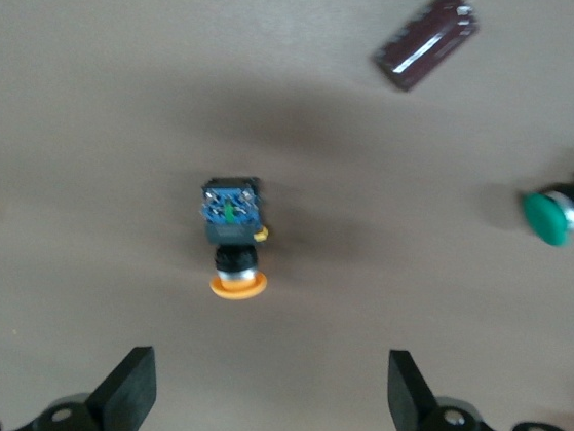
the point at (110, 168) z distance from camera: 27.9 centimeters
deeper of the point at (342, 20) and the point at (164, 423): The point at (164, 423)
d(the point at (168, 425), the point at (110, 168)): 24.1 centimeters
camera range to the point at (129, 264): 30.6 centimeters
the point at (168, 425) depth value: 36.6 centimeters
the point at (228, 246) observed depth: 27.1 centimeters
